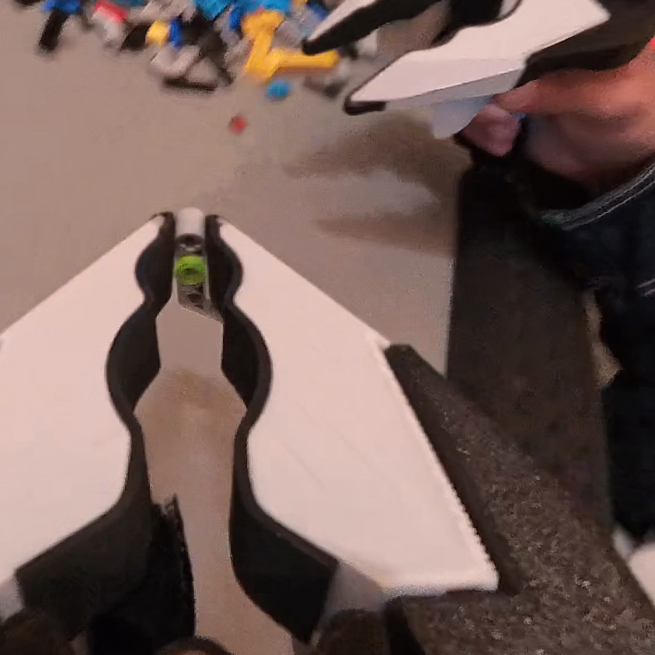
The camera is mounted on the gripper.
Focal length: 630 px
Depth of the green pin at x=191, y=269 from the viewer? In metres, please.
0.138 m
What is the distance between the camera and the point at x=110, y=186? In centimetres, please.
24.0 cm
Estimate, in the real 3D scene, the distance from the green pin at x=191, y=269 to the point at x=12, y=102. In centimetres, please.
14.7 cm
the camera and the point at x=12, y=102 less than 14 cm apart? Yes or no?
no
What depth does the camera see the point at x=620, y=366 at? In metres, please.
0.457 m
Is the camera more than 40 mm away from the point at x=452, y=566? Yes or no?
yes
